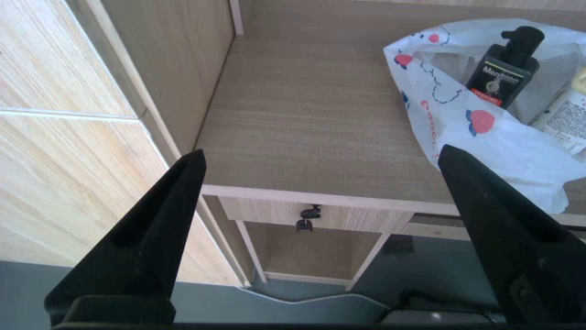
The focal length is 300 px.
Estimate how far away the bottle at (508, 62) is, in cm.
36.0
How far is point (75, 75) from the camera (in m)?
0.256
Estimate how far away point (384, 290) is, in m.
0.993
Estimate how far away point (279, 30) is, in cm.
57.1
